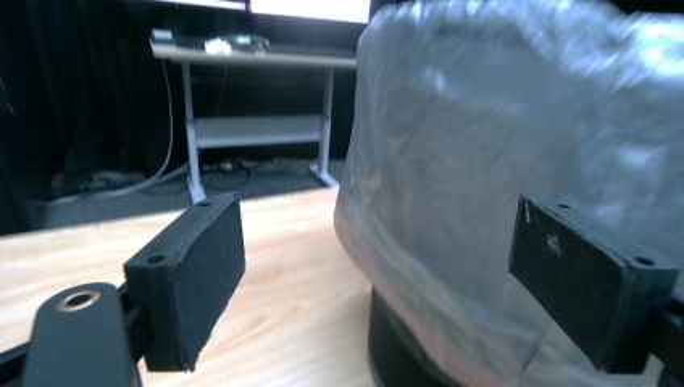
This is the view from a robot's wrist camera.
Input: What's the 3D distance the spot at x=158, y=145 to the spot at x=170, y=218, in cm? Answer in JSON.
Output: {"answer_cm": 155.7}
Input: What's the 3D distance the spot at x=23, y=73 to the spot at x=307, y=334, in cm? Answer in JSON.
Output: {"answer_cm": 182.2}
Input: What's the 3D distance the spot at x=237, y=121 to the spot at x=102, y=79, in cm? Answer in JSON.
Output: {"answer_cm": 63.7}
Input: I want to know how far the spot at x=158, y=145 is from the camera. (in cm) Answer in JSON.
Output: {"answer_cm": 182.2}
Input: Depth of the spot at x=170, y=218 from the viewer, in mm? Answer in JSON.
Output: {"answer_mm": 474}
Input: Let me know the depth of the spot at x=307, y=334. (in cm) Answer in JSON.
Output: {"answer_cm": 32.8}
